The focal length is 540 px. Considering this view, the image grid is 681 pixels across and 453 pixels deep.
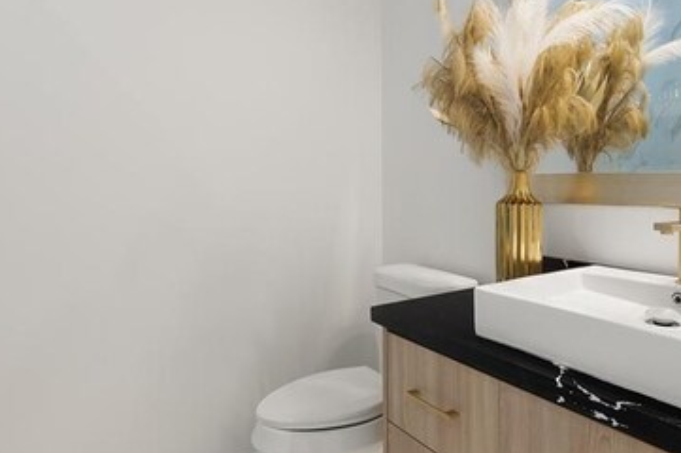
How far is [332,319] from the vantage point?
2.21m

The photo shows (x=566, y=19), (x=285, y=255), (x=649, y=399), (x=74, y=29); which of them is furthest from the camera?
(x=285, y=255)

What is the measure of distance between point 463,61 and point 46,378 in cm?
152

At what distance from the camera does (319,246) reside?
216 centimetres

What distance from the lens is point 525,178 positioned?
1361 millimetres

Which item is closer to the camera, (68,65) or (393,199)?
(68,65)

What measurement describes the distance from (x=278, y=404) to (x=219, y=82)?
1.08 metres

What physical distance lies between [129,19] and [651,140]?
5.19ft

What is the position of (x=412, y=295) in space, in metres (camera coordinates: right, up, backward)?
(0.24, -0.22, -1.79)

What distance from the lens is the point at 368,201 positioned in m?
2.23

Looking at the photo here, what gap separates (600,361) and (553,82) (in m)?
0.68

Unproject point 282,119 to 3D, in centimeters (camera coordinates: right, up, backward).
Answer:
(-21, 40, -203)

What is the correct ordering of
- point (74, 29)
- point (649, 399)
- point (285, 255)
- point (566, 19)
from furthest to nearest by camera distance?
point (285, 255) → point (74, 29) → point (566, 19) → point (649, 399)

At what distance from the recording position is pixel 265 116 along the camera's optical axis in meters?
2.00

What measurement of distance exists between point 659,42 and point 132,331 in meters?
1.74

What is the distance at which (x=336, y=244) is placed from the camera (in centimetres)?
219

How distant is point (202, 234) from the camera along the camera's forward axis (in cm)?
194

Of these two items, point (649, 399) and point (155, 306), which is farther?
point (155, 306)

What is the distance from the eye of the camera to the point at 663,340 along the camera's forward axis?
0.73m

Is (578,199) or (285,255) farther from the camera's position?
(285,255)

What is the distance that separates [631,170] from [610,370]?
645 mm

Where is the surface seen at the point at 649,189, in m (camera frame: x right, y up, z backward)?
(0.74, 0.09, -1.21)

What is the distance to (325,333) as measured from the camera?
7.21ft
